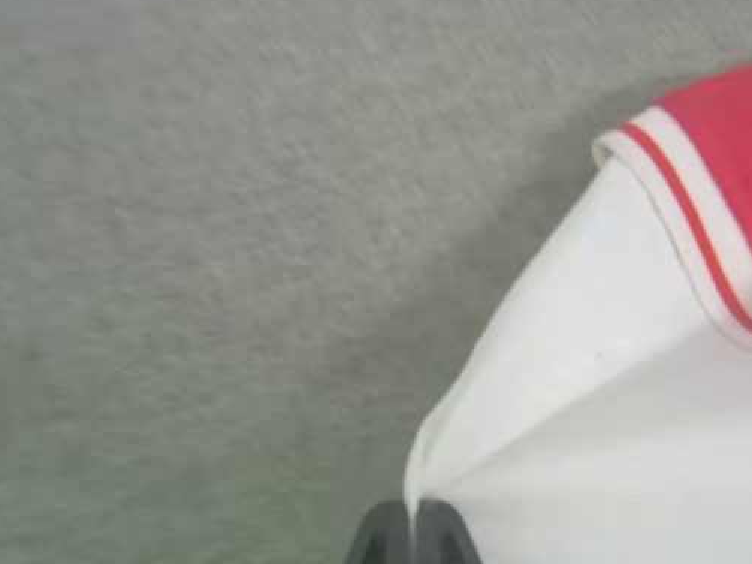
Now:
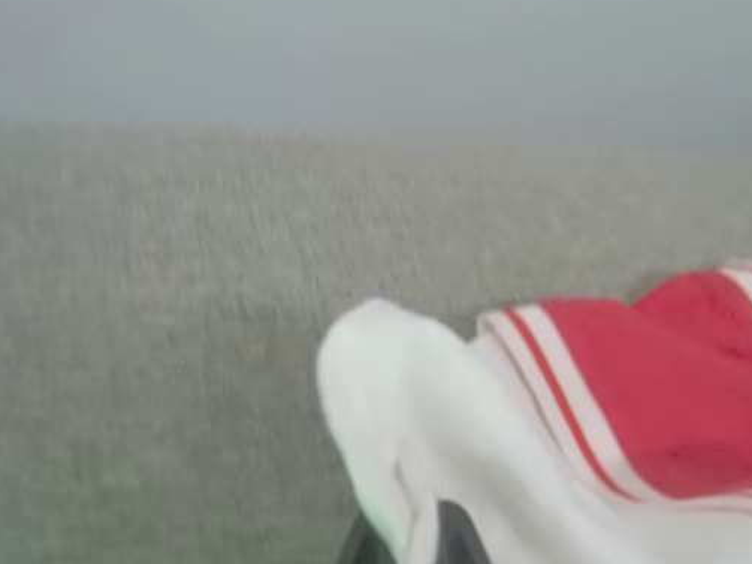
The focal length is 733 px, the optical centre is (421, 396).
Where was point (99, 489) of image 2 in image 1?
out of view
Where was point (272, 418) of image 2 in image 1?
out of view
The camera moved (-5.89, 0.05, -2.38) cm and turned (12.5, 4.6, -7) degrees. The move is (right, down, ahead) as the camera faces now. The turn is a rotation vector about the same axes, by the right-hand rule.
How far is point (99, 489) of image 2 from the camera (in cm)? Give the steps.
In image 1: out of view, so can't triangulate
Depth by eye: about 13.6 cm
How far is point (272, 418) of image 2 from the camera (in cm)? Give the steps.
In image 1: out of view, so can't triangulate
Depth by eye: about 15.2 cm
